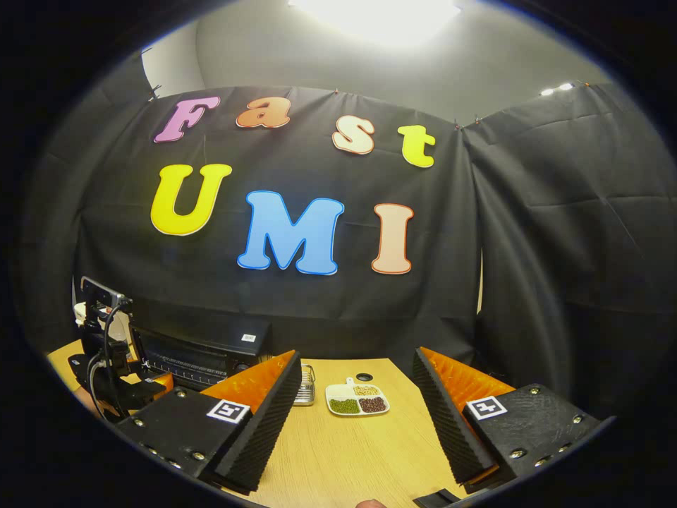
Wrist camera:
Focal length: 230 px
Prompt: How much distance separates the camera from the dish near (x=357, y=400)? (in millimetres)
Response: 452mm.

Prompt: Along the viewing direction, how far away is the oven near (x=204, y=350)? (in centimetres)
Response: 36.4cm.

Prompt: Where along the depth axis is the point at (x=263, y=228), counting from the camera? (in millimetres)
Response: 736mm.

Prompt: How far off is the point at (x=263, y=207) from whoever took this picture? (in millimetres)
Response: 739mm.

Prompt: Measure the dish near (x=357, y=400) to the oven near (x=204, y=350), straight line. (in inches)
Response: 15.2in.

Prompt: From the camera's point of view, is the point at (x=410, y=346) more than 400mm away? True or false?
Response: True.

